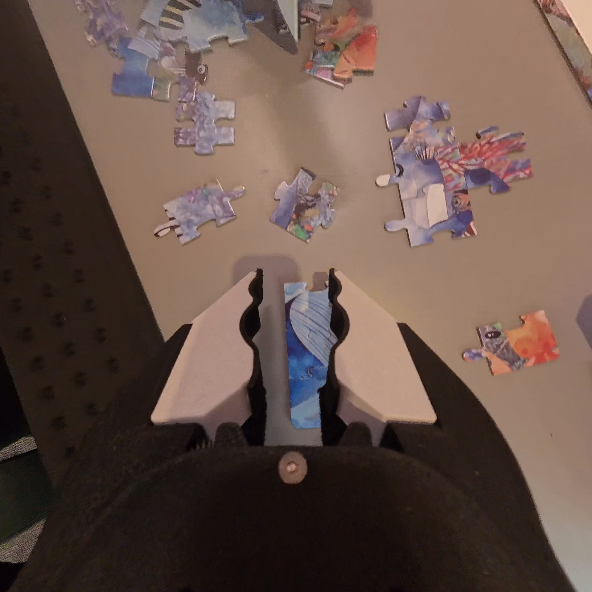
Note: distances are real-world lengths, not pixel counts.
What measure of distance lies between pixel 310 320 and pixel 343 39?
215 millimetres

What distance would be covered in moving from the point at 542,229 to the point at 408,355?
0.18m

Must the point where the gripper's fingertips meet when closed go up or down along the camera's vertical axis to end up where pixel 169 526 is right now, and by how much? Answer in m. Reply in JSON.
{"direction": "down", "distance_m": 0.054}

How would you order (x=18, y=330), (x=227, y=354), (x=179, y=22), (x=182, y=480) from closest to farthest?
1. (x=182, y=480)
2. (x=227, y=354)
3. (x=18, y=330)
4. (x=179, y=22)

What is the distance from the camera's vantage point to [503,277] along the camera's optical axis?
0.573ft

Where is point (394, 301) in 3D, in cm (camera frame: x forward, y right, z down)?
(17.8, 7.1, 0.4)

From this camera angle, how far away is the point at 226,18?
0.641 feet

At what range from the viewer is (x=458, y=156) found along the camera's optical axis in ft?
0.59

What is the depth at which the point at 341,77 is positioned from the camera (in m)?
0.19

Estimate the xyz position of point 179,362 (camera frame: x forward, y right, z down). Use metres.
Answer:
(0.076, -0.036, 0.020)

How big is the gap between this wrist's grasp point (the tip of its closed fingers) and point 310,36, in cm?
19.0

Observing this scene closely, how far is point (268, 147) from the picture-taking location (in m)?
0.19

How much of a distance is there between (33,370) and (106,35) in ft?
0.86

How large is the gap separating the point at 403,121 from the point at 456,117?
38mm

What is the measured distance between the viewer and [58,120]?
186mm

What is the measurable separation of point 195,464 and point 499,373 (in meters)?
0.20

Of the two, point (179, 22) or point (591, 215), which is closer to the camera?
point (591, 215)

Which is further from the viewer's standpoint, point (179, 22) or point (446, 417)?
point (179, 22)

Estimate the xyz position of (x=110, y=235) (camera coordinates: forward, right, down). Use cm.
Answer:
(18.3, -13.7, -4.5)

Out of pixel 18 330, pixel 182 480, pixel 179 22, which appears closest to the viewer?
pixel 182 480

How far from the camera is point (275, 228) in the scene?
0.609 feet

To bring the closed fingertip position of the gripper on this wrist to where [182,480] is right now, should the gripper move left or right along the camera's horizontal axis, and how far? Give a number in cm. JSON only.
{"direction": "left", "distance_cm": 2.2}

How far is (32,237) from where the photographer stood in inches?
6.77

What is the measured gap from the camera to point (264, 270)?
184mm

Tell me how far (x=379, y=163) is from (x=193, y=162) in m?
0.14

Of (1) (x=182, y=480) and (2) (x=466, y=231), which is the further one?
(2) (x=466, y=231)

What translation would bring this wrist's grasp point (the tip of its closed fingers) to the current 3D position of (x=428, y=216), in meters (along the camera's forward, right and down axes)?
(0.027, 0.095, -0.042)
